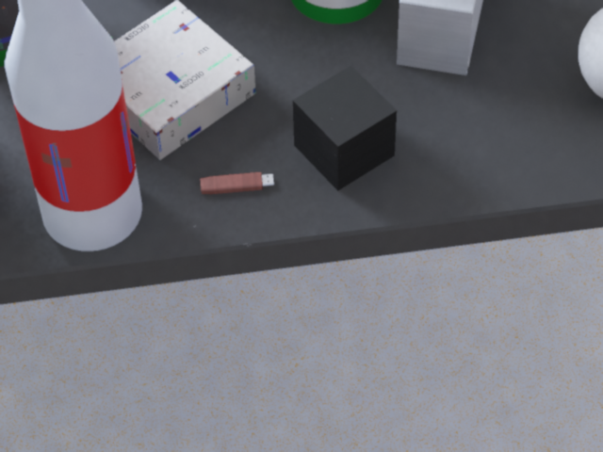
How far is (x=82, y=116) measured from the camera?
0.889 meters

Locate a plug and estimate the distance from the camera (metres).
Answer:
[236,183], 1.009 metres

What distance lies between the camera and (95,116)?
0.894 metres

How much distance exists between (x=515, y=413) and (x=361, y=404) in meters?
0.169

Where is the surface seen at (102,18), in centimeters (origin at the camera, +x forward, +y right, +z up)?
(109.5, -13.0, 13.6)

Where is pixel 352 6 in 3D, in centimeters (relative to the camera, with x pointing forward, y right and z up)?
(107.7, 3.3, 14.2)

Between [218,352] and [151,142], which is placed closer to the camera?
[151,142]

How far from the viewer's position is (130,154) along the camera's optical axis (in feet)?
3.125

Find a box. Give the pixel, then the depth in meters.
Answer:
[179, 78], 1.027 meters

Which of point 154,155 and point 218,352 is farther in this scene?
point 218,352

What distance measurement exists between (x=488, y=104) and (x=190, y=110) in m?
0.187

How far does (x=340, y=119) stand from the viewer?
98.6 centimetres

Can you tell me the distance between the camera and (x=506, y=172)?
101.7cm

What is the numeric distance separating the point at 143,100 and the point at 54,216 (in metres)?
0.098

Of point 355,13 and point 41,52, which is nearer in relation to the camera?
point 41,52

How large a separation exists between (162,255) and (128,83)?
11.4 cm

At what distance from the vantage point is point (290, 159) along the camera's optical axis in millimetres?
1025

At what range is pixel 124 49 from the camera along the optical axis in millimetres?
1041

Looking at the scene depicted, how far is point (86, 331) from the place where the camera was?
1.892 metres
